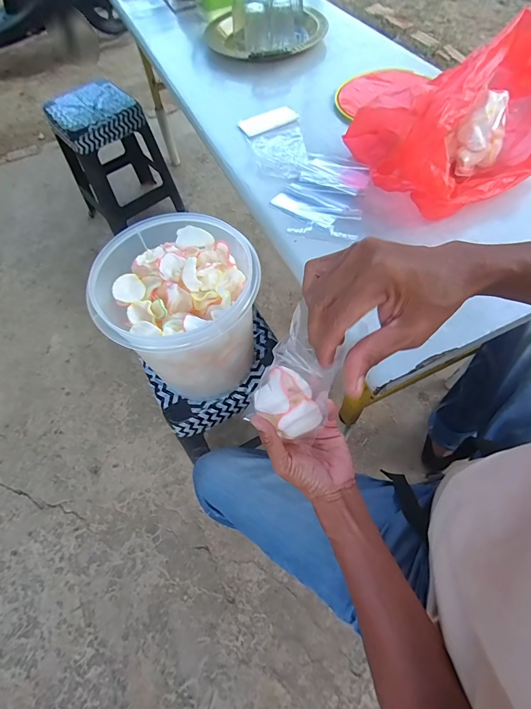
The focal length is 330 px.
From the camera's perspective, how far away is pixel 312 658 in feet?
2.69

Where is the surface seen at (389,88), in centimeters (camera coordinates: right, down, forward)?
(28.9, -61.7, 77.8)

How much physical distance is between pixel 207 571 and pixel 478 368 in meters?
0.86

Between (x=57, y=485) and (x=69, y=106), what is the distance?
1.33 metres

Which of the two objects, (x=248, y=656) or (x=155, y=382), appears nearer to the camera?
(x=155, y=382)

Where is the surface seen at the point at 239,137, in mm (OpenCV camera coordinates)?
(-57, -469, 725)

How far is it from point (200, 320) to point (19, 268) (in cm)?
143.2

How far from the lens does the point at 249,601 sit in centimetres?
88.1

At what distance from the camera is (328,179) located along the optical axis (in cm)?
61.9

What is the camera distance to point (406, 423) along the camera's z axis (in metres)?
1.09

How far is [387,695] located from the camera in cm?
29.3

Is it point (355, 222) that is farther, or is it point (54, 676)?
point (54, 676)

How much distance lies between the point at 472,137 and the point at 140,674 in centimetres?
133.8

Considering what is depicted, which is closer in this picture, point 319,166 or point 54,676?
point 319,166

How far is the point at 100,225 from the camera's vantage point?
1.58m

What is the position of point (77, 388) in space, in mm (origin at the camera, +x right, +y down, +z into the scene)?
(-676, 122, 1204)

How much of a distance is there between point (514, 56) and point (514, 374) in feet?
1.69

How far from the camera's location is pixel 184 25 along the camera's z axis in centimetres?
112.9

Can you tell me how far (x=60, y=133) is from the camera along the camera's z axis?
1.19m

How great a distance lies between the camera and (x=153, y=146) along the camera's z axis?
52.91 inches

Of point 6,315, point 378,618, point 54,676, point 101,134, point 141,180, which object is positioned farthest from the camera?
point 141,180

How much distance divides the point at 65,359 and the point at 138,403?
0.35 metres

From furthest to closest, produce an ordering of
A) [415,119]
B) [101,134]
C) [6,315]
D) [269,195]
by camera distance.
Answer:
[6,315], [101,134], [269,195], [415,119]
